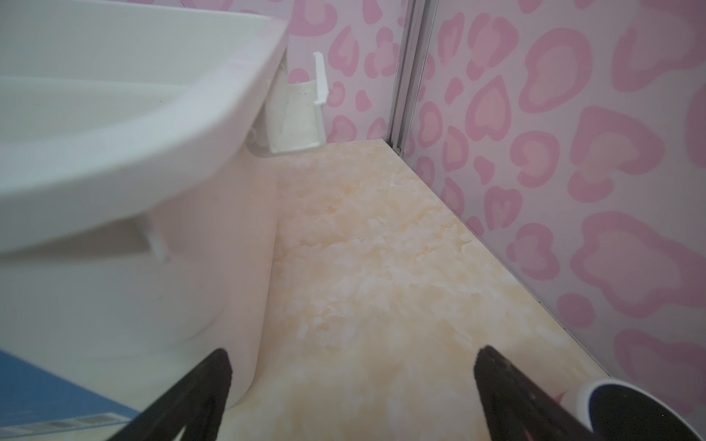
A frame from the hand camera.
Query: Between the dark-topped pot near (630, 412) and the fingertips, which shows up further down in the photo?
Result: the dark-topped pot near (630, 412)
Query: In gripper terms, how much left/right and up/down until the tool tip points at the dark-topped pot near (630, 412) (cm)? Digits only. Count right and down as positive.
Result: 14, 5
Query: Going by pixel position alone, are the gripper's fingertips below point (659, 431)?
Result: no
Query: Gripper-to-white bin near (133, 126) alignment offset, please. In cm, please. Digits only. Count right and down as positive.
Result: -4, -8
